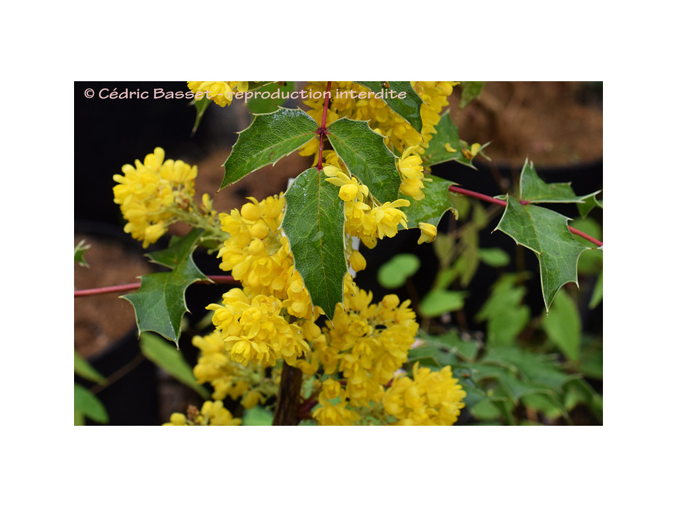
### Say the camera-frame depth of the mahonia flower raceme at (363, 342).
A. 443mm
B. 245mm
B

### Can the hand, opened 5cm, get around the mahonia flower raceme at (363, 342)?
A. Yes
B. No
A

